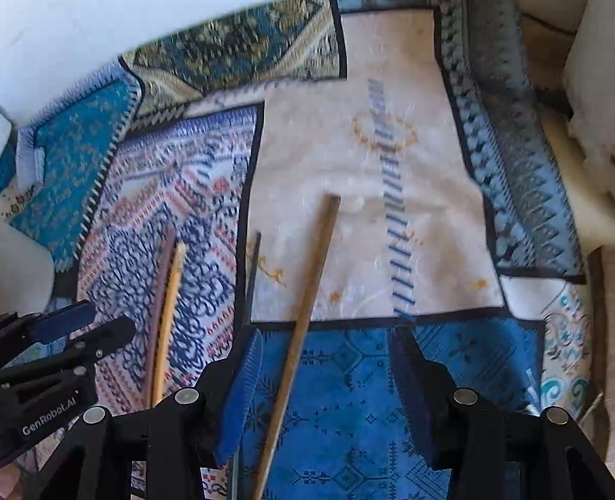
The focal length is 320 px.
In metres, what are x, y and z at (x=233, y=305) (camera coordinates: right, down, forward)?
(-0.048, 0.036, 0.205)

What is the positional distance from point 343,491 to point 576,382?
0.162 m

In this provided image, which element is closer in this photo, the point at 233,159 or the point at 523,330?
the point at 523,330

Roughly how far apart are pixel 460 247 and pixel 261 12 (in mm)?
273

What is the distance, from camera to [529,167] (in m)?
0.202

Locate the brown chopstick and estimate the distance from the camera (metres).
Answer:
[297, 344], 0.185 metres

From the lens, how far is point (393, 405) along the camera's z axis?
6.45 inches

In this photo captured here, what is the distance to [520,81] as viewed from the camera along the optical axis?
194mm

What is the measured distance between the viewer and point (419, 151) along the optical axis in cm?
21.8

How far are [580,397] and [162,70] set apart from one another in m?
0.489

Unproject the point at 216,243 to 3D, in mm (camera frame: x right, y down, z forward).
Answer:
(-64, -5, 222)

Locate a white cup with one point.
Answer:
(3,265)

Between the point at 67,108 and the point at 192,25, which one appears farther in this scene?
the point at 67,108

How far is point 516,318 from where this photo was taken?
0.544 ft

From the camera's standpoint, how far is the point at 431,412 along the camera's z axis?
0.068 meters

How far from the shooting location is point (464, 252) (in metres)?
0.184

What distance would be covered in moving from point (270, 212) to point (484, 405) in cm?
18.3

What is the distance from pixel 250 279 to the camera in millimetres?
209

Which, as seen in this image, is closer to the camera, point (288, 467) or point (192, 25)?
point (288, 467)

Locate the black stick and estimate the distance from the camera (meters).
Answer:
[247, 308], 0.202 meters
